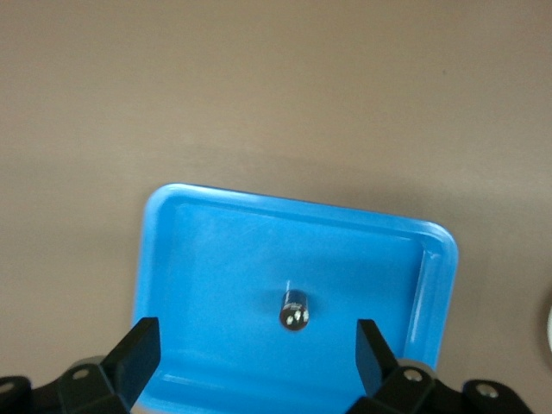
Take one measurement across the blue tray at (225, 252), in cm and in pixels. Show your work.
Physical span ≈ 33.5 cm
Edge pixels: (136, 292), (443, 331)
Span in pixels = sqrt((443 - 136)^2 + (331 - 292)^2) = 309 px
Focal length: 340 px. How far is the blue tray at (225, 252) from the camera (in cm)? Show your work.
Depth = focal length * physical span / span in pixels = 340 * 33.5 / 309 = 36.9 cm
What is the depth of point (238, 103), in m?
0.37
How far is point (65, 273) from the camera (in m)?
0.40
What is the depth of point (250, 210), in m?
0.38
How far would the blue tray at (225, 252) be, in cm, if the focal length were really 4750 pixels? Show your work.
Depth = focal length * physical span / span in pixels = 4750 * 33.5 / 309 = 515.0 cm
